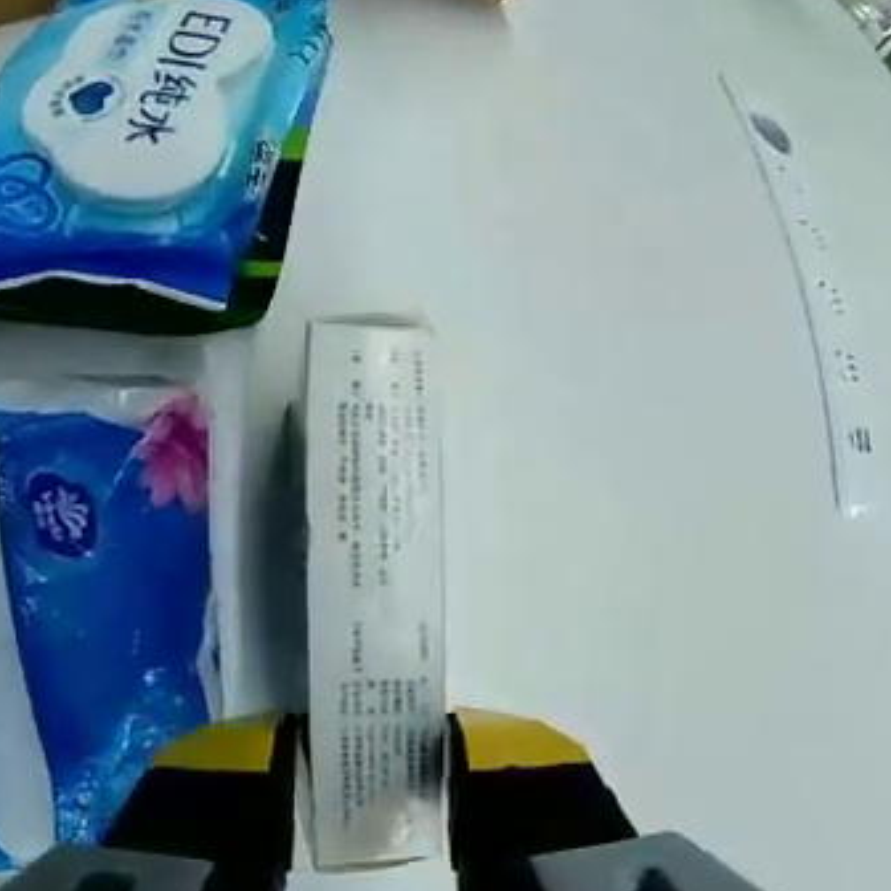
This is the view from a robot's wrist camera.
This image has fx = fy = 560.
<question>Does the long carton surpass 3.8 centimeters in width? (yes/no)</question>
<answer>no</answer>
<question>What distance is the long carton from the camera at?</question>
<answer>roughly 10.6 centimeters</answer>
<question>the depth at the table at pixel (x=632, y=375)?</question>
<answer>roughly 19.4 centimeters</answer>
